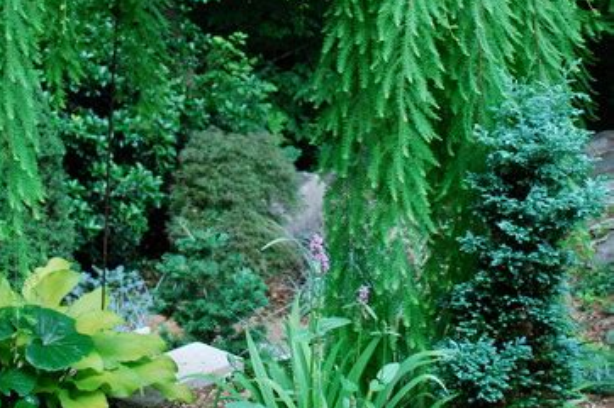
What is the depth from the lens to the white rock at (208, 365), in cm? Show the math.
Edges: (178, 380), (239, 358)
True size across the line of sight ≈ 27.7 cm
Size in pixels = sqrt((239 - 178)^2 + (380 - 358)^2) = 65 px
Focal length ≈ 1030 px
Distance = focal length * true size / size in pixels = 1030 * 27.7 / 65 = 438.9 cm
